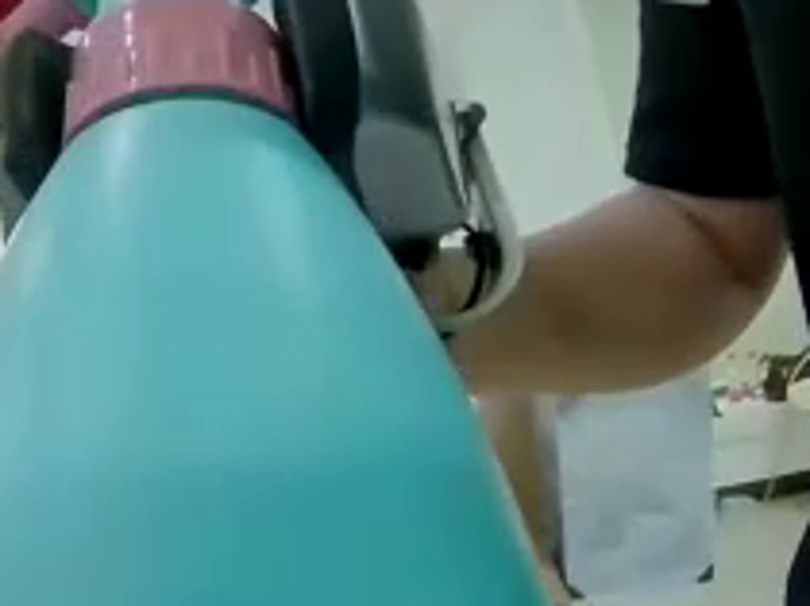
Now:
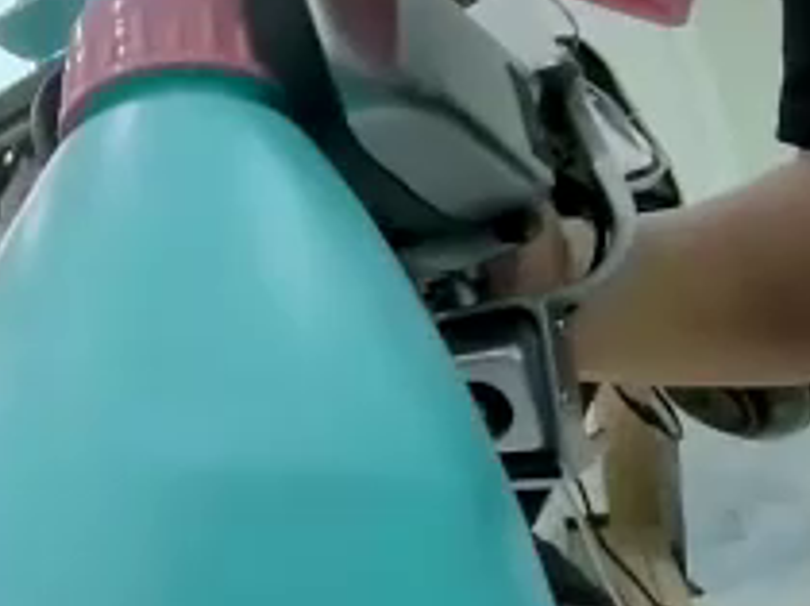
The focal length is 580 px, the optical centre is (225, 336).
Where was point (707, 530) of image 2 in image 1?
[586, 537]
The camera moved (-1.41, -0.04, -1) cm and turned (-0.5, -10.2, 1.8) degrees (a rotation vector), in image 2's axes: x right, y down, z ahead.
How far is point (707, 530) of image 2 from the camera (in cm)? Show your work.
Match in image 1: (586, 537)
Lens distortion: too large to triangulate
Depth ≈ 143.5 cm
